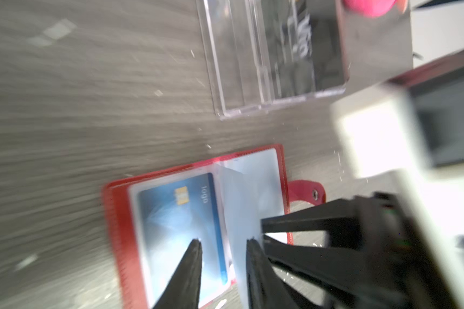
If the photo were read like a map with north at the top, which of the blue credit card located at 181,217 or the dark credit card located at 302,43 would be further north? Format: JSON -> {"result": "the dark credit card"}
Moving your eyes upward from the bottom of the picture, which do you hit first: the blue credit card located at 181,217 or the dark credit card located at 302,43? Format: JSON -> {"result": "the blue credit card"}
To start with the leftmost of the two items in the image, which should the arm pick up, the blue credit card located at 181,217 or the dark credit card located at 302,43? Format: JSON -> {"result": "the blue credit card"}
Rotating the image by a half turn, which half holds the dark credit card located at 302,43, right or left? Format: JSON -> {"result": "left"}
